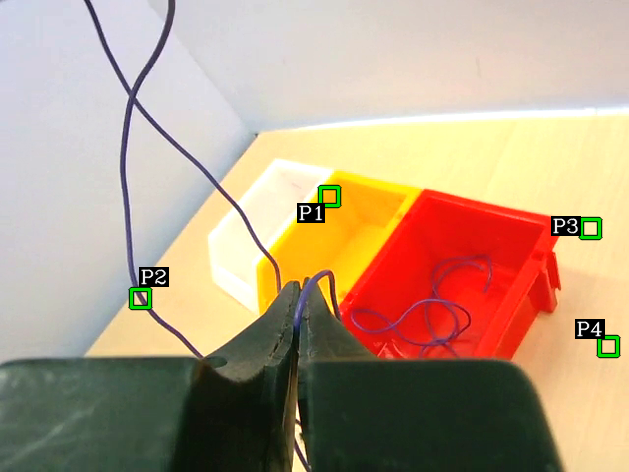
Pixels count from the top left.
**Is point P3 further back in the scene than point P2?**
No

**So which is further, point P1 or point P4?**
Point P1

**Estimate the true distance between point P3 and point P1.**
25.0 centimetres

